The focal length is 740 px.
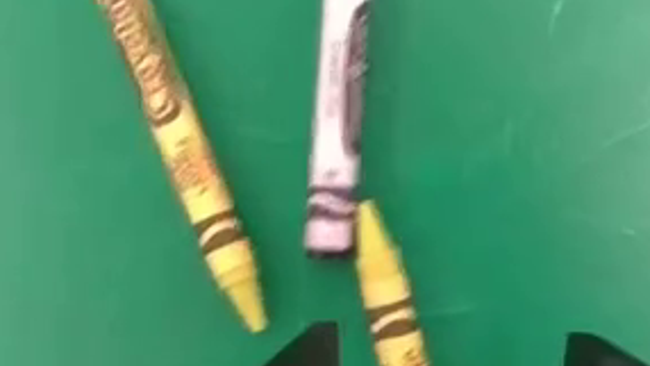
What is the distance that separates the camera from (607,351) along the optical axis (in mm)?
92

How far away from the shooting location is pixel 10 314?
0.157 meters

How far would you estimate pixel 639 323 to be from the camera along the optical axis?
131 millimetres

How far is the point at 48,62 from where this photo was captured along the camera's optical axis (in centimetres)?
15.9

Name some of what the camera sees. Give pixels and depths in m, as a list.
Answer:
- grey crayon [342,44]: 0.139 m

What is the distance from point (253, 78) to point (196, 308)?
0.047m

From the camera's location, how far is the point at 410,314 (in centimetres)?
13.4

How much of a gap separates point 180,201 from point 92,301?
28mm

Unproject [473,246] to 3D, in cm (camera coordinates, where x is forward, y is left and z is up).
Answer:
(13.9, -2.8, -1.2)

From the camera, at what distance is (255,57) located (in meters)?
0.150

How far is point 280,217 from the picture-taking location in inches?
5.77

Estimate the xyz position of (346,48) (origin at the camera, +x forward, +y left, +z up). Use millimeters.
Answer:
(138, -4, 24)

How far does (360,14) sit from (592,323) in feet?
0.236

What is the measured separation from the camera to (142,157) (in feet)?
0.505

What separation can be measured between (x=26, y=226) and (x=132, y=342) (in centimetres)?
3.3
